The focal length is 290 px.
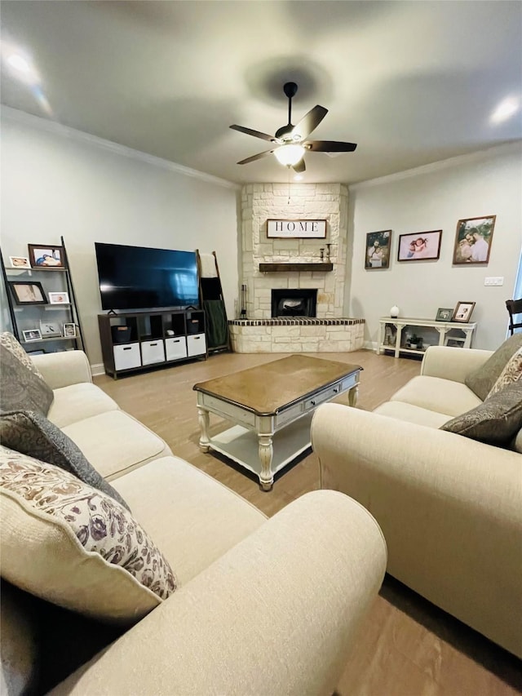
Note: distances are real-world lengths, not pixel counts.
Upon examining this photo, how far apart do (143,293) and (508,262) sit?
4799 millimetres

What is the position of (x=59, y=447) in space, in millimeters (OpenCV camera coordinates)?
(-445, 219, 644)

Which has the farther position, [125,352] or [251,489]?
[125,352]

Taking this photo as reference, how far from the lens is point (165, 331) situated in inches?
161

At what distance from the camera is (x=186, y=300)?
173 inches

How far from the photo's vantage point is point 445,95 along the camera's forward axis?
8.60ft

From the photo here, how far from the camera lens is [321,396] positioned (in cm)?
196

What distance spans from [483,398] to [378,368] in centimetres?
229

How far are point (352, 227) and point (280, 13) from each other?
3.61 m

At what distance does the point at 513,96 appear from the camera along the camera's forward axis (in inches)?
105

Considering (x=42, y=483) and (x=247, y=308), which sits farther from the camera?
(x=247, y=308)

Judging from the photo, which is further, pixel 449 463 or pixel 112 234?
pixel 112 234

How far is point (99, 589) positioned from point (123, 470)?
813 millimetres

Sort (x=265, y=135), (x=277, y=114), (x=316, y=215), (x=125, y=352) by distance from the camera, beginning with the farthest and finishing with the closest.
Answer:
(x=316, y=215), (x=125, y=352), (x=277, y=114), (x=265, y=135)

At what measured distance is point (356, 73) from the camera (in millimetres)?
2354

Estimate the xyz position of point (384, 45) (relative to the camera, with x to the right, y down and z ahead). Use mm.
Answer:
(881, -2156, 2082)

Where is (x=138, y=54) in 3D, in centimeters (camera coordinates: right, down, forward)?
(-91, -217, 216)

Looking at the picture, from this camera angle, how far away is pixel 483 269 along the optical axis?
157 inches

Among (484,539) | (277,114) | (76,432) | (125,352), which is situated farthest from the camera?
(125,352)

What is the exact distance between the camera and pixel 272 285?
5.18m

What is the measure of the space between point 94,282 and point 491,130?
16.2ft

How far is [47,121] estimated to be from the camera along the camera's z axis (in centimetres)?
308

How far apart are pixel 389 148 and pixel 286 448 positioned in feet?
12.6
